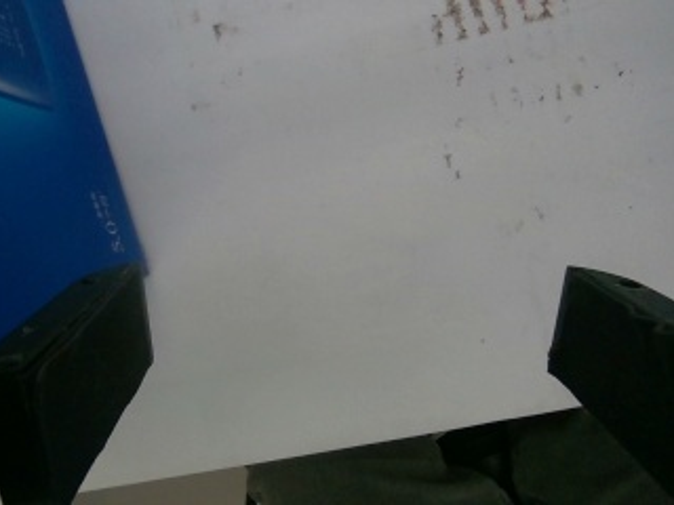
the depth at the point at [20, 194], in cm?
Around 16.8 cm.
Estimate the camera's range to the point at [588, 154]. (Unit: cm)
26.0 cm, roughly.
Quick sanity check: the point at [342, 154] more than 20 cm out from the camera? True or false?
True.
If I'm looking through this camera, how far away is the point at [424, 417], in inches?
About 11.3 in from the camera.
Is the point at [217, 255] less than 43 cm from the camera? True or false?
True.
